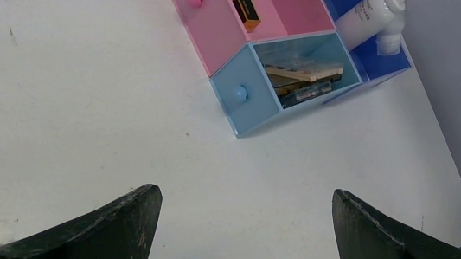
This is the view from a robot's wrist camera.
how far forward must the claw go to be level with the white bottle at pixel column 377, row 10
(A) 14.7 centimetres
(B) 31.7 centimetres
(B) 31.7 centimetres
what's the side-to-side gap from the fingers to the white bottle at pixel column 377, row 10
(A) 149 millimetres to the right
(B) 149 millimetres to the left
(A) 149 millimetres to the right
